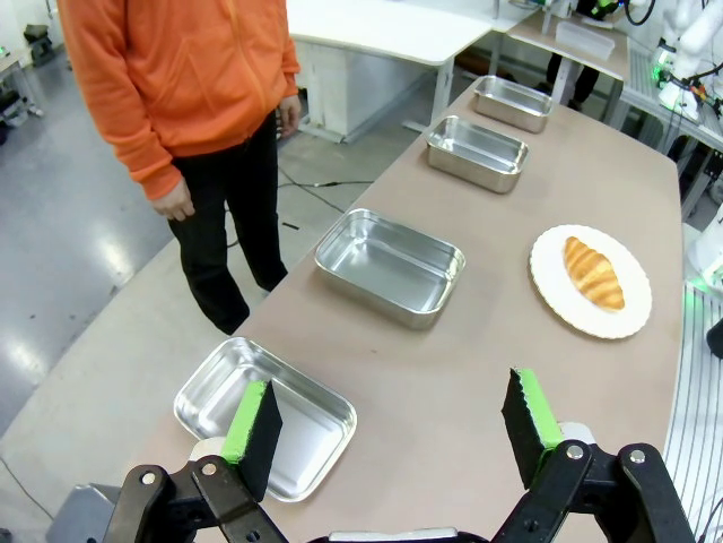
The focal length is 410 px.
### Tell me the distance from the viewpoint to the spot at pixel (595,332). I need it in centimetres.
Roughly 51.7 centimetres

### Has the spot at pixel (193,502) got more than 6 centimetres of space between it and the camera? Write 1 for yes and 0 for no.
1

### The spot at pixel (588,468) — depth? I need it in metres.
Roughly 0.085 metres

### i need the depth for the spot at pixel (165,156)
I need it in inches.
Roughly 27.8 inches

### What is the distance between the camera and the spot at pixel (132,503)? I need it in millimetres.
Roughly 77 millimetres

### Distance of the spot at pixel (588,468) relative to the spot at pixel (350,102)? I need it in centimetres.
Roughly 221.6 centimetres

